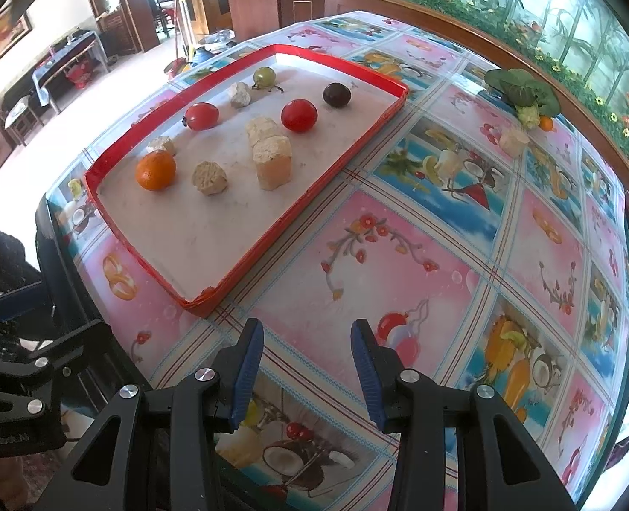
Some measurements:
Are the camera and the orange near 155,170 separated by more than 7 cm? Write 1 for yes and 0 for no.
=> 1
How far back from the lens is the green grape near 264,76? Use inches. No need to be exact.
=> 10 in
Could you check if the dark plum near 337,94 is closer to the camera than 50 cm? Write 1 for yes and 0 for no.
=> 1
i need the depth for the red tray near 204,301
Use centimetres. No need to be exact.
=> 13 cm
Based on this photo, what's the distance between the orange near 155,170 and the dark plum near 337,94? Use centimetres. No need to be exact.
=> 18 cm
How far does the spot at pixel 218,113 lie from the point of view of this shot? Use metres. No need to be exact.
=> 0.22 m
